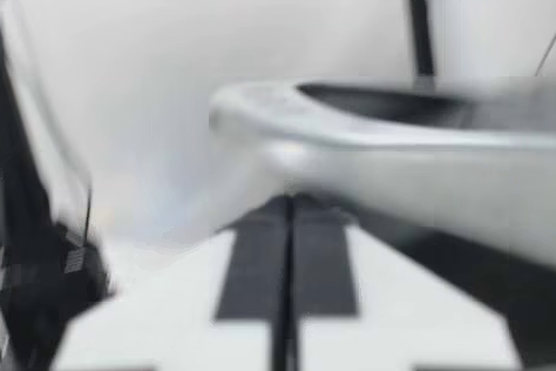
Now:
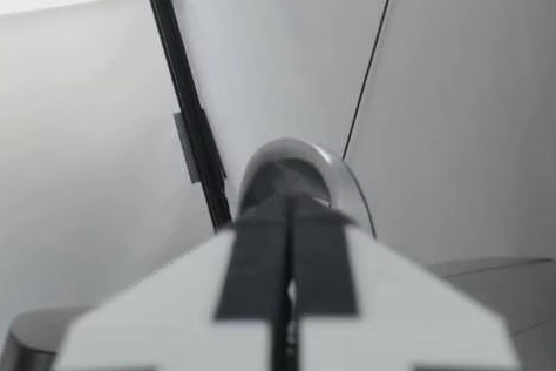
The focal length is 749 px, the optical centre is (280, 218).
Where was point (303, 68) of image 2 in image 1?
out of view
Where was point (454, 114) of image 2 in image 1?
out of view
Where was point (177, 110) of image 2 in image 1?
out of view
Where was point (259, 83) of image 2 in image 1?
out of view
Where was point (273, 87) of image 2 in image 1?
out of view
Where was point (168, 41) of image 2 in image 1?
out of view
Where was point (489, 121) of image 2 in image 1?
out of view
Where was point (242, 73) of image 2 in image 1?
out of view
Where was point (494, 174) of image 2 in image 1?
out of view
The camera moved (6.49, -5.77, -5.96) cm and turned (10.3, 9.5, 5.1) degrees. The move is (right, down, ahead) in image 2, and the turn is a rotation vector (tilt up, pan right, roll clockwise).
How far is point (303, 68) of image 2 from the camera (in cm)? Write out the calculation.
Match in image 1: out of view, so can't triangulate
Depth: about 60.1 cm
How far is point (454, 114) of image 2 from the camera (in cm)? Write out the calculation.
Match in image 1: out of view, so can't triangulate
Depth: about 45.3 cm
